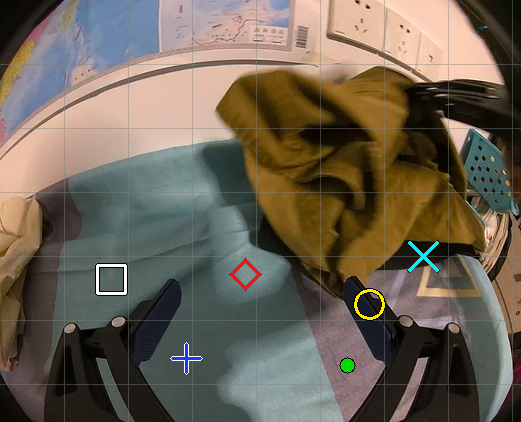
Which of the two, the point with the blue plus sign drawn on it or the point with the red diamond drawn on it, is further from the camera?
Probably the point with the red diamond drawn on it.

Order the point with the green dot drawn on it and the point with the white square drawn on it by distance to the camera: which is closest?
The point with the green dot drawn on it is closer to the camera.

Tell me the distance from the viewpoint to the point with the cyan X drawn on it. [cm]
I'd estimate 18.1 cm.

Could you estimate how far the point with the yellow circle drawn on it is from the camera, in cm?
Looks like 7.6 cm.

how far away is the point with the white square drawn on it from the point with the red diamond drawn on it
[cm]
Around 13.4 cm, point to point.

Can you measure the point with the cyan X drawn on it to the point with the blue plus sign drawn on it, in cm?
~26.7 cm

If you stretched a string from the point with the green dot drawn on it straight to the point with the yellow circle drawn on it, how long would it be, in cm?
About 8.9 cm apart.

